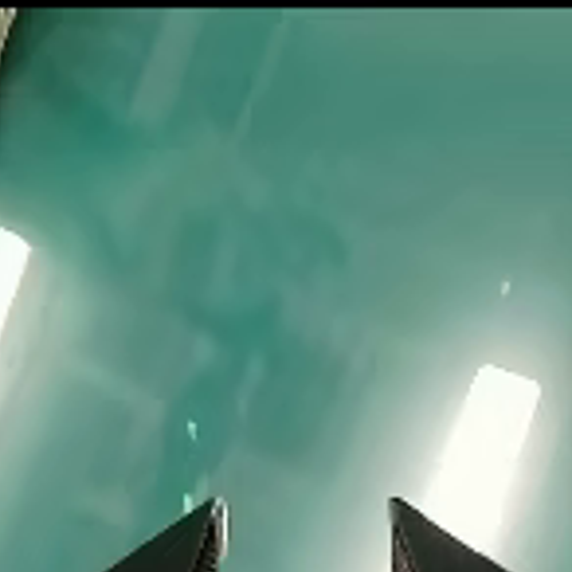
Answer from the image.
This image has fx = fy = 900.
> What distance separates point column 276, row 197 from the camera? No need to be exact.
roughly 17 in
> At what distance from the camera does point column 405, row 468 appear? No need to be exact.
roughly 15 in
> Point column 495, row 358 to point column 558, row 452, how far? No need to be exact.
roughly 2 in
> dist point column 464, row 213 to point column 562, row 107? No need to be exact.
roughly 2 in
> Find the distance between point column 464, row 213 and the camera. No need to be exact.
roughly 15 in
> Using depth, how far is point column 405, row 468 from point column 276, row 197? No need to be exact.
roughly 5 in
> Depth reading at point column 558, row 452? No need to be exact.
roughly 14 in
